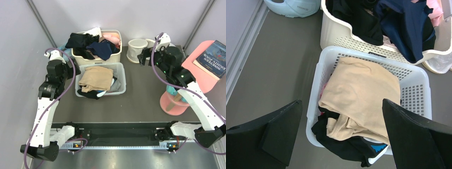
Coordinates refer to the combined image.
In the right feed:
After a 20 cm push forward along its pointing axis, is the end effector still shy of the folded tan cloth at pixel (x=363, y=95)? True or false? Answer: False.
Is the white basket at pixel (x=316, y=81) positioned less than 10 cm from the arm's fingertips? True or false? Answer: False.
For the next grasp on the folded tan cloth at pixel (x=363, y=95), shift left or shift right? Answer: Right.
